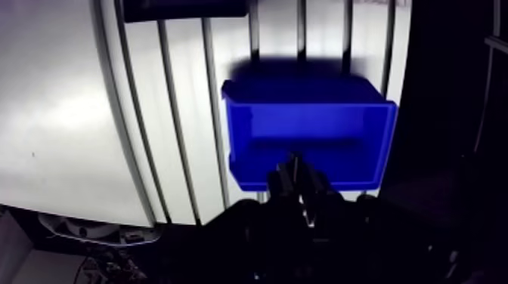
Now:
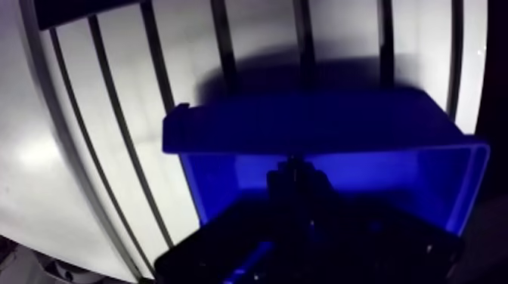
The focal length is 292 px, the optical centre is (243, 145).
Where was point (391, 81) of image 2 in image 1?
[348, 74]
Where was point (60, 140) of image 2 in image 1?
[112, 103]
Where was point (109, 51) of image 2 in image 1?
[171, 41]
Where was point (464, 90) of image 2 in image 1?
[392, 79]
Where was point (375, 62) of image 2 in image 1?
[339, 61]
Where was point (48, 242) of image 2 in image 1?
[67, 199]
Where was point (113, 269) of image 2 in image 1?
[131, 215]
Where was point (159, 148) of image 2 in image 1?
[198, 108]
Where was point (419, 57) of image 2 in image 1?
[365, 59]
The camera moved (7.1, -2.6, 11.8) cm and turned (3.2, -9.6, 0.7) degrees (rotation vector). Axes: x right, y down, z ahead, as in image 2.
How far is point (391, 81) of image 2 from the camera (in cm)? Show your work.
Same point in image 1: (348, 74)
Lens distortion: too large to triangulate
Depth ≈ 16.5 cm
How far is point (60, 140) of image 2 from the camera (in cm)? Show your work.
Same point in image 1: (112, 103)
Lens distortion: too large to triangulate
Depth ≈ 24.3 cm
